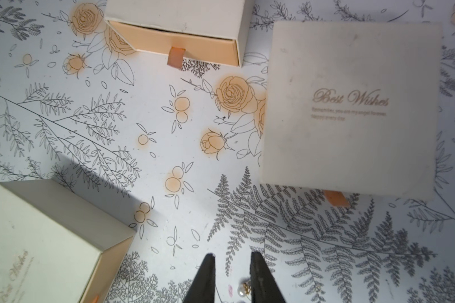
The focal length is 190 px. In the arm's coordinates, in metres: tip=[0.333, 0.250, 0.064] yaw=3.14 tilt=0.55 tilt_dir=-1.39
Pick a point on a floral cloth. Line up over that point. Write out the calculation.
Floral cloth: pixel (163, 125)
Spot straight below the gripper: (239, 232)
Gap right in the image ≈ -0.062 m
Gap up in the image ≈ 0.077 m
Image right, in the arm's axes = (cos(yaw), sin(yaw)) = (cos(3.14), sin(3.14)) = (-1.000, 0.002)
Image up, in the arm's axes = (-sin(yaw), cos(yaw)) = (-0.002, -1.000)
Move = gap right × image right + gap up × image up = -0.062 × (-1.000, 0.002) + 0.077 × (-0.002, -1.000) = (0.062, -0.077) m
Goal = tip + move = (0.333, 0.250) + (0.062, -0.077) = (0.395, 0.173) m
Length of the move = √(0.062² + (-0.077)²) = 0.099 m
Lined up before the move (within 0.02 m)? 0.099 ≥ 0.02, so no
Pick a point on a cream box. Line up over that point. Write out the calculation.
Cream box: pixel (30, 249)
Spot straight below the gripper: (239, 232)
Gap right in the image ≈ -0.135 m
Gap up in the image ≈ -0.005 m
Image right, in the arm's axes = (cos(yaw), sin(yaw)) = (cos(3.14), sin(3.14)) = (-1.000, 0.002)
Image up, in the arm's axes = (-sin(yaw), cos(yaw)) = (-0.002, -1.000)
Move = gap right × image right + gap up × image up = -0.135 × (-1.000, 0.002) + (-0.005) × (-0.002, -1.000) = (0.135, 0.005) m
Goal = tip + move = (0.333, 0.250) + (0.135, 0.005) = (0.468, 0.255) m
Length of the move = √(0.135² + 0.005²) = 0.135 m
Lined up before the move (within 0.02 m)? 0.135 ≥ 0.02, so no
